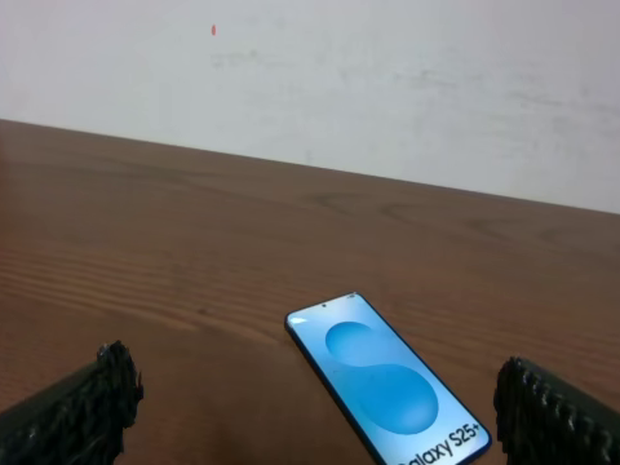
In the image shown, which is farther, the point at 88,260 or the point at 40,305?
the point at 88,260

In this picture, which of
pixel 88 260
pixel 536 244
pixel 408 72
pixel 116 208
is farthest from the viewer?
pixel 408 72

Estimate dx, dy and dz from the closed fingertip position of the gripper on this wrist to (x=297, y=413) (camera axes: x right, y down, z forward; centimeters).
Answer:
(-0.9, 8.4, 17.7)

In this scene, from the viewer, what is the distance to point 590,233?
0.539m

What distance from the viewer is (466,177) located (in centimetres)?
60.3

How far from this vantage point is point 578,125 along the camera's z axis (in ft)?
1.804

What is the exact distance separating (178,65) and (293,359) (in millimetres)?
442

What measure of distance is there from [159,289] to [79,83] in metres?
0.404

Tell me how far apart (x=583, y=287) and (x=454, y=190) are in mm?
226

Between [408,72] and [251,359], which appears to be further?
[408,72]

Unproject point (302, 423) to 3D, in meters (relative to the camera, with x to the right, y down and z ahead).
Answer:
(-0.004, 0.121, 0.267)

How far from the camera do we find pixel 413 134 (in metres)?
0.579

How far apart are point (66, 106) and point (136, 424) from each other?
1.744 feet

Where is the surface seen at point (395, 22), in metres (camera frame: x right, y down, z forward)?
(0.106, -0.258, 0.512)

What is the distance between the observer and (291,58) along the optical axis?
0.547m

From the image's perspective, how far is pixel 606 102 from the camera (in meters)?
0.532

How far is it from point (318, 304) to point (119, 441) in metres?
0.275

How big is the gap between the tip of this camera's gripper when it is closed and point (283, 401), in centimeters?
20.1

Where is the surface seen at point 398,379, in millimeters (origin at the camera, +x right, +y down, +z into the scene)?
(62, 103, 294)

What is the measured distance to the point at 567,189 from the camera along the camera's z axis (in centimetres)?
59.4

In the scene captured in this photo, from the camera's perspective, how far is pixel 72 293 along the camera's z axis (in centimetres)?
34.2

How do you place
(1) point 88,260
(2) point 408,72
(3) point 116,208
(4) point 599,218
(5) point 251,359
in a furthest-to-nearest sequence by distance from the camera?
(4) point 599,218, (2) point 408,72, (3) point 116,208, (1) point 88,260, (5) point 251,359

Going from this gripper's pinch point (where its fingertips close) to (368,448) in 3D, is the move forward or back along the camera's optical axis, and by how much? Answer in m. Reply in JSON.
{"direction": "forward", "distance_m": 0.158}

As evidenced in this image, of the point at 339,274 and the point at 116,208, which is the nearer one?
the point at 339,274

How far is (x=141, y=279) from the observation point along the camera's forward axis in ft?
1.201

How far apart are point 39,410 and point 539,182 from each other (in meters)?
0.653

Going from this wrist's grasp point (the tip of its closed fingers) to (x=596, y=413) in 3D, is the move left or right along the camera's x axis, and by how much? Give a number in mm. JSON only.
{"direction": "right", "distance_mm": 45}
